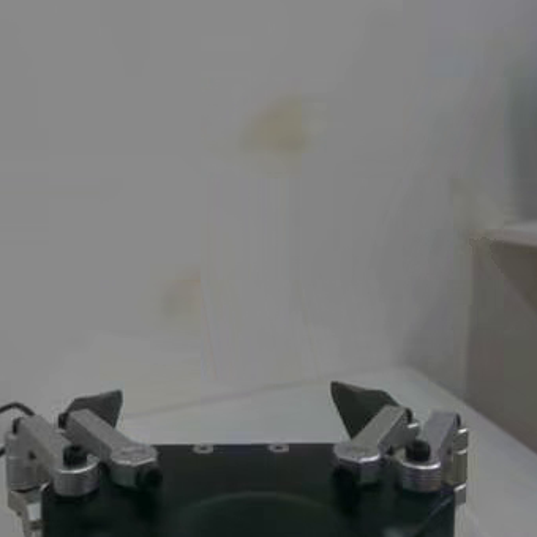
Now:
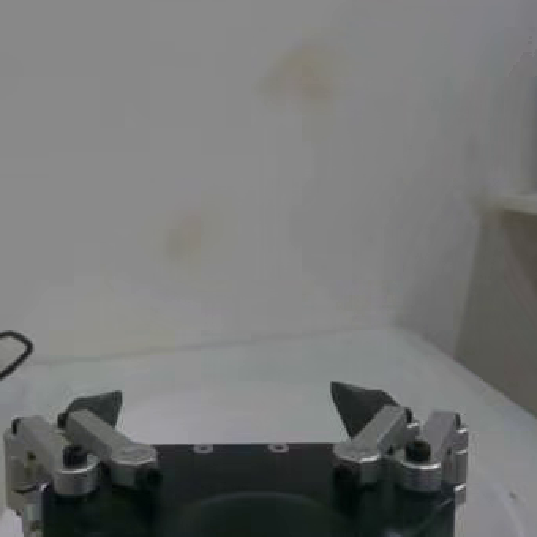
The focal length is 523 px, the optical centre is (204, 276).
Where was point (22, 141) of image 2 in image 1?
[16, 219]
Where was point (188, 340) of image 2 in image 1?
[192, 397]
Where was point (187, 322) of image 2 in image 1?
[189, 379]
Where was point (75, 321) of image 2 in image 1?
[78, 387]
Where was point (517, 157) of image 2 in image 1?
[501, 187]
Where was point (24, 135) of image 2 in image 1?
[18, 213]
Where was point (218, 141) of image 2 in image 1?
[203, 201]
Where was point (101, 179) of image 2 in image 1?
[94, 247]
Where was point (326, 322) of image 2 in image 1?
[328, 368]
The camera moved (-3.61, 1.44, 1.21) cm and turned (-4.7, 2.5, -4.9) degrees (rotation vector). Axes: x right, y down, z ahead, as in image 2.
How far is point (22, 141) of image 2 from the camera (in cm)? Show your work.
In image 1: (16, 219)
Lens distortion: small
With the camera's turn undone = (16, 219) rotated by (4.7, -2.5, 4.9) degrees = (-5, 156)
Parallax in x = -5 - 22 = -27 px
Pixels from centre = -5 - 204 = -209 px
Depth = (focal length × move right - pixels from centre × move ahead) / parallax = (523 × (-3.61) - (-209) × 1.21) / (-27) = (-1888.03 - (-252.89)) / (-27) = -1635.14 / (-27) = 60.6 cm
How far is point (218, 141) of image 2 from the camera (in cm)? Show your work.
In image 1: (203, 201)
Lens distortion: small
With the camera's turn undone = (203, 201) rotated by (4.7, -2.5, 4.9) degrees = (188, 156)
Parallax in x = 188 - 218 = -30 px
Pixels from centre = 188 - 204 = -16 px
Depth = (focal length × move right - pixels from centre × move ahead) / parallax = (523 × (-3.61) - (-16) × 1.21) / (-30) = (-1888.03 - (-19.36)) / (-30) = -1868.67 / (-30) = 62.3 cm
